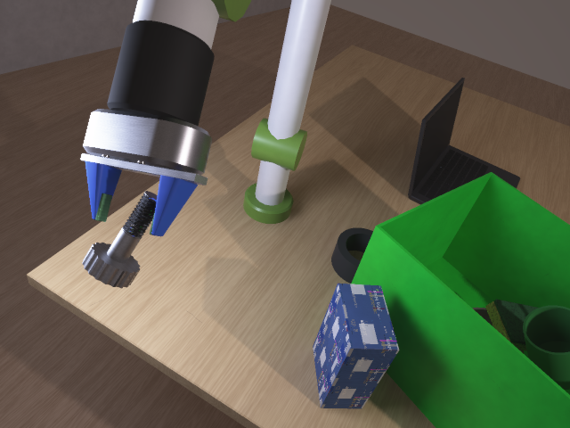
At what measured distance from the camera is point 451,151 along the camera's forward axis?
1242 millimetres

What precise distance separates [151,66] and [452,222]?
0.664 meters

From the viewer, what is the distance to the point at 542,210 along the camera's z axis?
2.418 feet

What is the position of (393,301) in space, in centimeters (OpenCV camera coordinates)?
(15.6, 12.7, 65.0)

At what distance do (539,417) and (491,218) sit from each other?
385mm

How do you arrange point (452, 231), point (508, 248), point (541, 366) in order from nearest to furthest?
point (541, 366)
point (508, 248)
point (452, 231)

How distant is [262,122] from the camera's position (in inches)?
32.28

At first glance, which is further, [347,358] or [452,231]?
[452,231]

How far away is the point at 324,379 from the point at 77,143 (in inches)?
85.86

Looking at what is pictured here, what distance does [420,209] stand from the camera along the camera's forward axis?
0.684m

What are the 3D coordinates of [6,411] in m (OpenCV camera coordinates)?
(-0.846, 0.600, 1.370)

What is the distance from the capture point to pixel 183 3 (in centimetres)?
31.4

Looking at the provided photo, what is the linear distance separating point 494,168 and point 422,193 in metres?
0.291

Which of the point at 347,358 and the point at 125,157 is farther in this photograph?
the point at 347,358

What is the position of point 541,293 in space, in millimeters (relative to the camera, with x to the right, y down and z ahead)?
(445, 139, 783)

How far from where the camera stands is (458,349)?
1.902 feet

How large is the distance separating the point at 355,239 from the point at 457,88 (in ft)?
1.706

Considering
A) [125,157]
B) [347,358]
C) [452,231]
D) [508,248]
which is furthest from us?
[452,231]

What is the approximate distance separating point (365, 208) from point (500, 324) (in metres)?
0.406

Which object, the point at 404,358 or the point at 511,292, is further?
the point at 511,292

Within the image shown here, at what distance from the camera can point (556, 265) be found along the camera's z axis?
74.7 centimetres

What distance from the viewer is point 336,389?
61.4cm

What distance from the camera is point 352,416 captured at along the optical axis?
650mm
